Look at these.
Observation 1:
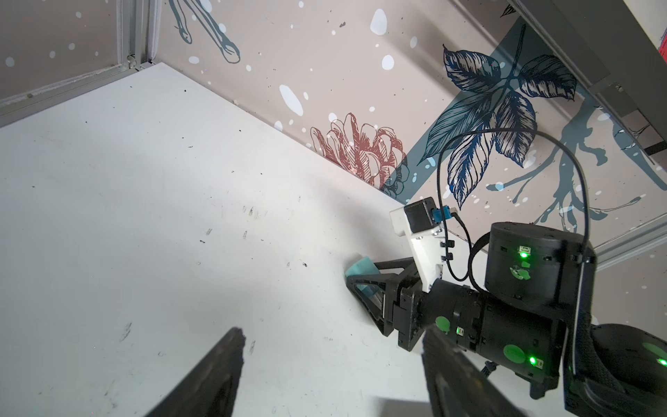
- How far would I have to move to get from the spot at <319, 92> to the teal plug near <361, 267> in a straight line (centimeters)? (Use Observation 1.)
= 33.4
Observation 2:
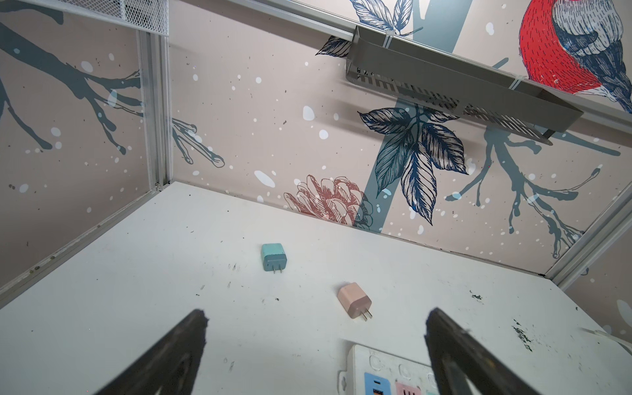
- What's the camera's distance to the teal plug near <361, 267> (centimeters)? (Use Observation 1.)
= 32.4
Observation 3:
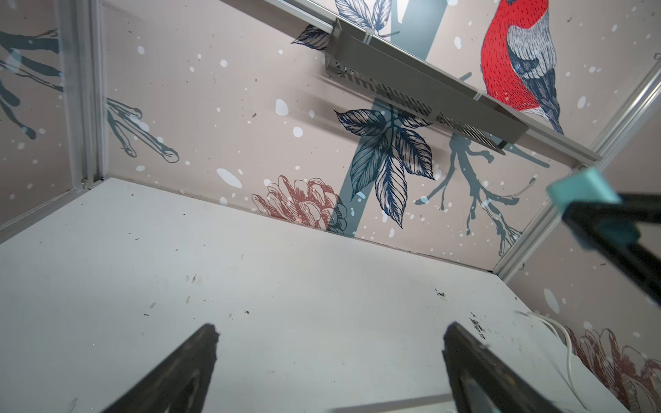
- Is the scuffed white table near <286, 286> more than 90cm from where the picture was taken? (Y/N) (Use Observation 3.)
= N.
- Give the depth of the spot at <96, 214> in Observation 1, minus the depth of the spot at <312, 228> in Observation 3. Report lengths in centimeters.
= -44.8
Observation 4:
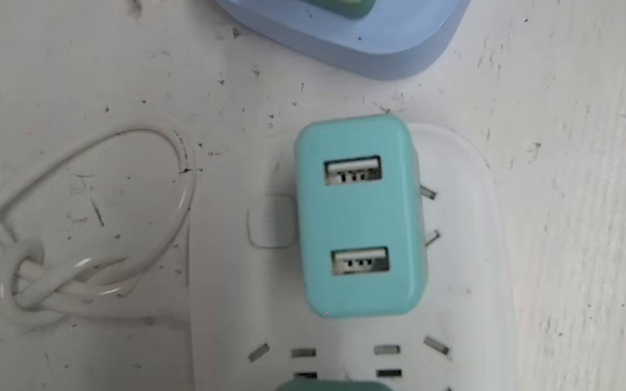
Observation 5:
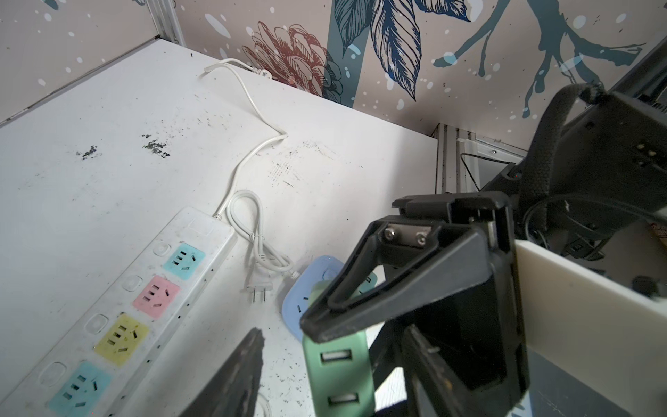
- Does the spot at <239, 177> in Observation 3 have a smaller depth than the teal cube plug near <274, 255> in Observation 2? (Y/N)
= N.
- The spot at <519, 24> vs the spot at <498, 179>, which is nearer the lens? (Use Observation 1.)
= spot at <519, 24>
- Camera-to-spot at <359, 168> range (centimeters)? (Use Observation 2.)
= 60.1
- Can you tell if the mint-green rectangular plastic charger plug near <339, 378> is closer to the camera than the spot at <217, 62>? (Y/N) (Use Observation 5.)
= Y.
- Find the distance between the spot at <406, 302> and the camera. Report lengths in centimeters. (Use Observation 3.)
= 50.2
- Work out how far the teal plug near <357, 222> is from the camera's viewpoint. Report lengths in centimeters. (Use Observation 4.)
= 10.9
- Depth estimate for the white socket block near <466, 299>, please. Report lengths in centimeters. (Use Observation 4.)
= 14.4
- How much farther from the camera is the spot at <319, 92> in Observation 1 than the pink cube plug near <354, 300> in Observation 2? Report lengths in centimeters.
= 9.1
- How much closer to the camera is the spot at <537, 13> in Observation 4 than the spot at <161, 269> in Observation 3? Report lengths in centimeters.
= 18.2
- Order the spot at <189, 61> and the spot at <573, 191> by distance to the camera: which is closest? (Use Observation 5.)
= spot at <573, 191>
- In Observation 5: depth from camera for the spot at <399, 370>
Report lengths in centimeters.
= 28.2
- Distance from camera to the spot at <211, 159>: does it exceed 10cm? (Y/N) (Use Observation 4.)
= Y.
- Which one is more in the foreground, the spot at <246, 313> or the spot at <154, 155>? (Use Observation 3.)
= spot at <246, 313>
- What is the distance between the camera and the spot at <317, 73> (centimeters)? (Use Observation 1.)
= 45.2
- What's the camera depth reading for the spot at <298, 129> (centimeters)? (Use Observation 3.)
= 55.0
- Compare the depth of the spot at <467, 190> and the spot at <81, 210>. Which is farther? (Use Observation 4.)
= spot at <81, 210>
